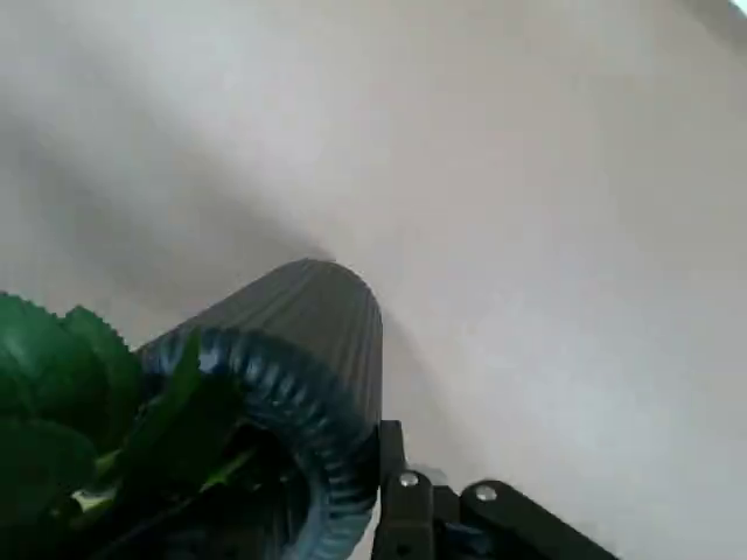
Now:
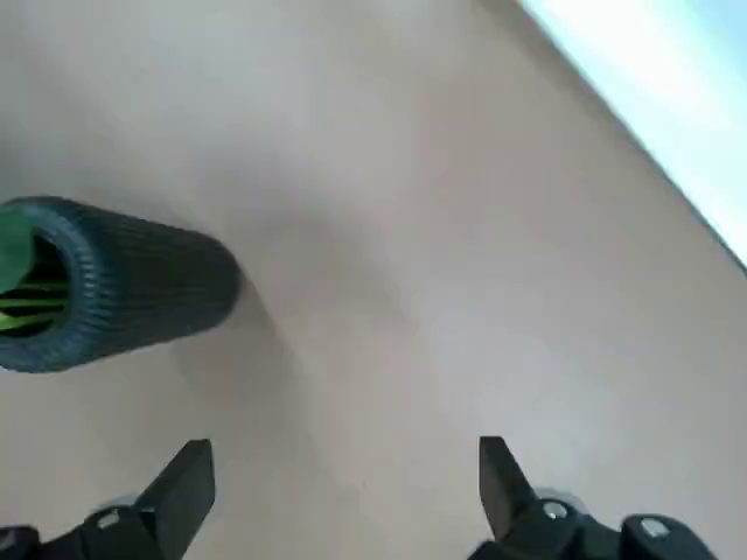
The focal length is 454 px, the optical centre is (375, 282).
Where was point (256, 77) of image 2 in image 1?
[439, 111]
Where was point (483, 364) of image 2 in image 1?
[717, 441]
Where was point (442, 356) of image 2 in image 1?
[668, 432]
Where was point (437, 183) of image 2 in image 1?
[655, 232]
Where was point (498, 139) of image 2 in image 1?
[727, 180]
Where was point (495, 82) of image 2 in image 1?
[721, 113]
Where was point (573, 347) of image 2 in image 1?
out of view
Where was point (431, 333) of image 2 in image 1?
[653, 405]
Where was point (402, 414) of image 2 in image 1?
[623, 501]
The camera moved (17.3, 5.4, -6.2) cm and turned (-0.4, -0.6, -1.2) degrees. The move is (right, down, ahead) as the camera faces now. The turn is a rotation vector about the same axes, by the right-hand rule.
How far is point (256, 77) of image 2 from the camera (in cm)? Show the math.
Same point in image 1: (439, 111)
Lens distortion: small
Without the rotation = (439, 111) rotated by (0.4, 0.6, 1.2) degrees = (448, 109)
Parallax in x = 448 − 256 = 192 px
Pixels from centre = 448 − 375 = 73 px
Depth = (focal length × move right − pixels from centre × move ahead) ÷ parallax = (454 × 17.3 − 73 × (-6.2)) ÷ 192 = (7854.2 − (-452.6)) ÷ 192 = 8306.8 ÷ 192 = 43.3 cm
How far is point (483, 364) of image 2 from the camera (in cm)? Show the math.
Same point in image 1: (717, 441)
Lens distortion: small
Without the rotation = (717, 441) rotated by (0.4, 0.6, 1.2) degrees = (720, 446)
Parallax in x = 720 − 483 = 237 px
Pixels from centre = 720 − 375 = 345 px
Depth = (focal length × move right − pixels from centre × move ahead) ÷ parallax = (454 × 17.3 − 345 × (-6.2)) ÷ 237 = (7854.2 − (-2139)) ÷ 237 = 9993.2 ÷ 237 = 42.2 cm
